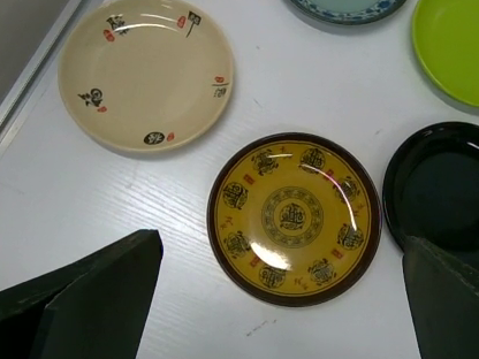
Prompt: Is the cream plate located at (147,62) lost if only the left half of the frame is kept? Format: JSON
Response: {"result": "no"}

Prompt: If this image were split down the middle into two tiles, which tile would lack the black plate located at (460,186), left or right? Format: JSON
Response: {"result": "left"}

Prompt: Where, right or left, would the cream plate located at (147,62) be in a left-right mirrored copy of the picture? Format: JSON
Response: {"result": "right"}

